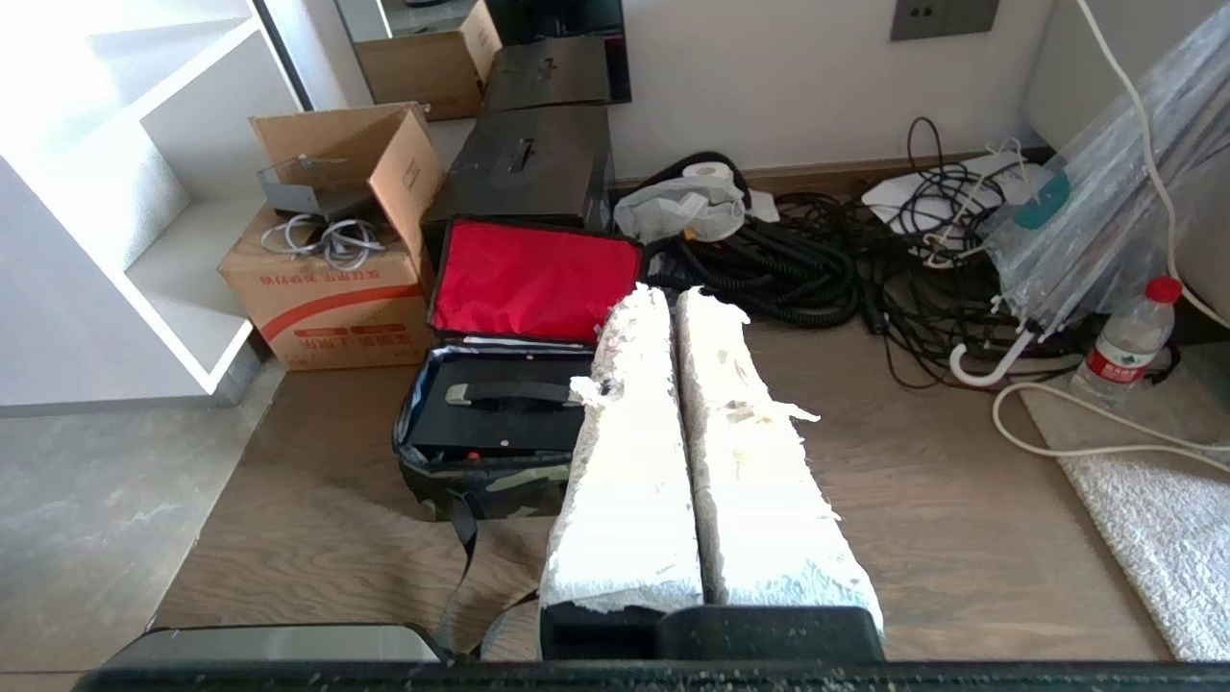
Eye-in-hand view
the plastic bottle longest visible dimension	0.198 m
